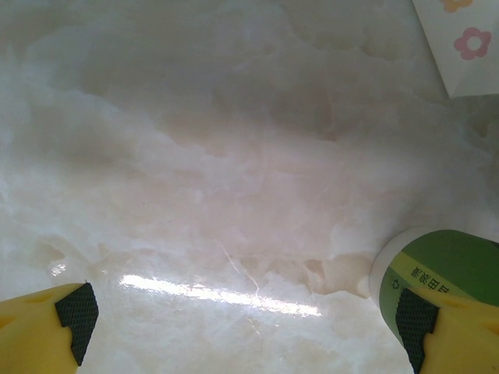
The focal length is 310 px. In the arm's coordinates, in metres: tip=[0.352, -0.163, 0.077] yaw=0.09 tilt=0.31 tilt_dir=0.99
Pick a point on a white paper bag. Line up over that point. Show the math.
White paper bag: at (461, 27)
Where the gripper would land: (221, 231)
Offset right in the picture ≈ 0.102 m
Offset up in the picture ≈ 0.094 m
Picture right, in the arm's axes = (cos(yaw), sin(yaw)) = (cos(0.09), sin(0.09)) = (0.996, 0.090)
Picture up, in the arm's axes = (-sin(yaw), cos(yaw)) = (-0.090, 0.996)
Move = offset right · picture right + offset up · picture up = 0.102 · (0.996, 0.090) + 0.094 · (-0.090, 0.996) = (0.093, 0.103) m
Target = tip + move = (0.352, -0.163) + (0.093, 0.103) = (0.445, -0.060) m
Distance to move = √(0.093² + 0.103²) = 0.139 m
Already lined up (within 0.02 m)? 0.139 ≥ 0.02, so no
